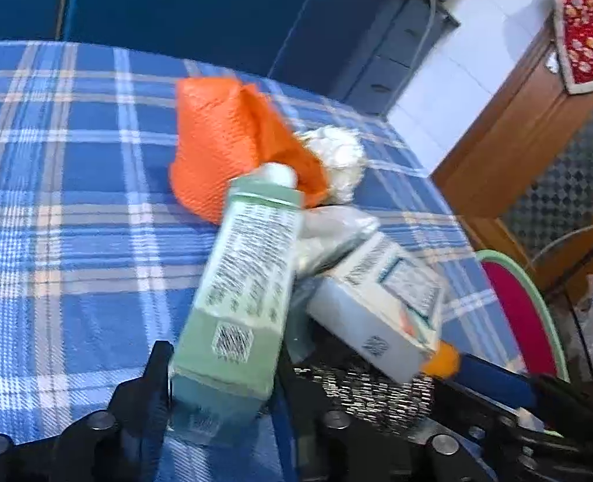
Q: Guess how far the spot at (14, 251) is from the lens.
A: 12.2 cm
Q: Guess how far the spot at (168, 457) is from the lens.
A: 10.9 cm
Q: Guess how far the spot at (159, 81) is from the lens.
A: 26.1 cm
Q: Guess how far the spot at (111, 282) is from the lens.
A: 14.0 cm
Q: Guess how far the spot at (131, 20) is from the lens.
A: 42.5 cm
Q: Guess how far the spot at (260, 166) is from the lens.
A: 15.1 cm
